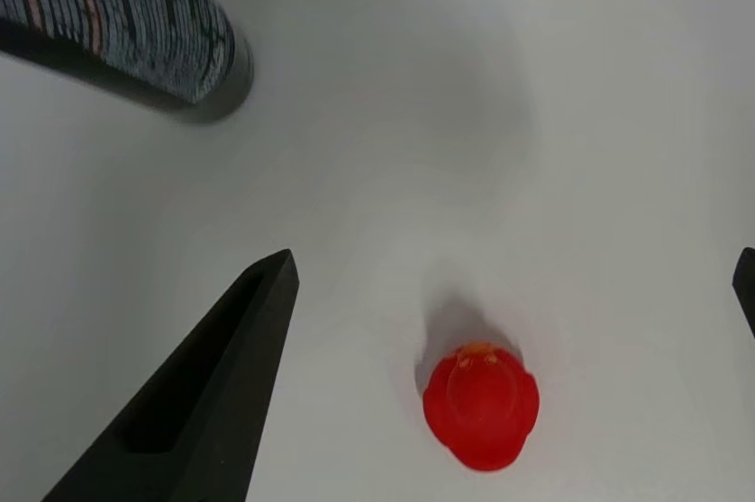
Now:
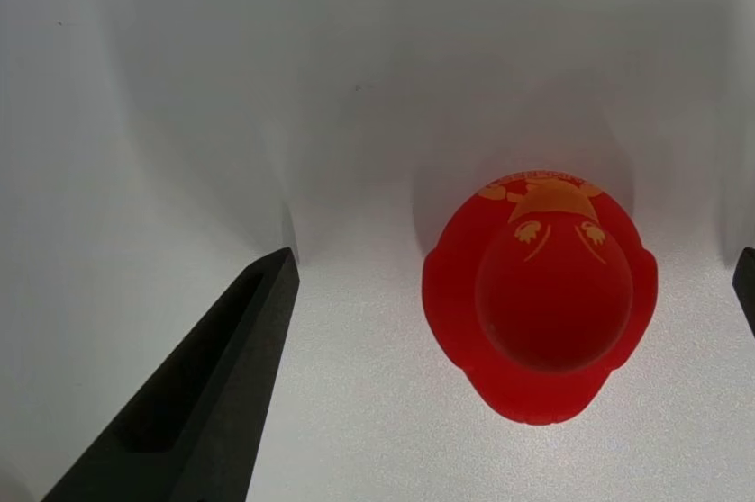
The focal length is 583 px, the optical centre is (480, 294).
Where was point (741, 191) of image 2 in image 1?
[574, 340]
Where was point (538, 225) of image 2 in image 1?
[469, 360]
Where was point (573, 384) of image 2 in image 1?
[504, 442]
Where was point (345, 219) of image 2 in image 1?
[380, 385]
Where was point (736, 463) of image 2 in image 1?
[625, 501]
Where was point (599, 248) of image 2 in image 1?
[495, 365]
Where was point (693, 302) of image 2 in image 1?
[568, 402]
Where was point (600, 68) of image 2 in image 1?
[492, 296]
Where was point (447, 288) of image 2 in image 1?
[435, 404]
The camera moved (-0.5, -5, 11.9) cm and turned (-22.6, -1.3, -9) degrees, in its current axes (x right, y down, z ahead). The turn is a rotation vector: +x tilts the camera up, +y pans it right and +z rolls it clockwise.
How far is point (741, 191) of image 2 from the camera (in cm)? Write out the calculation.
Match in image 1: (574, 340)
Lens distortion: small
Without the rotation = (574, 340) rotated by (22.6, 1.3, 9) degrees = (602, 121)
Shift in x = 602 − 741 = -139 px
Pixels from centre = 602 − 480 = 122 px
Depth = (focal length × move right − pixels from centre × move ahead) ÷ shift = (583 × (-0.5) − 122 × 11.9) ÷ (-139) = (-291.5 − 1451.8) ÷ (-139) = -1743.3 ÷ (-139) = 12.5 cm
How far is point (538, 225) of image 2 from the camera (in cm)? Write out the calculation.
Match in image 1: (469, 360)
Lens distortion: small
Without the rotation = (469, 360) rotated by (22.6, 1.3, 9) degrees = (490, 125)
Shift in y = 125 − 225 = -100 px
Pixels from centre = 125 − 294 = -169 px
Depth = (focal length × move down − pixels from centre × move ahead) ÷ shift = (583 × (-5) − (-169) × 11.9) ÷ (-100) = (-2915 − (-2011.1)) ÷ (-100) = -903.9 ÷ (-100) = 9.0 cm
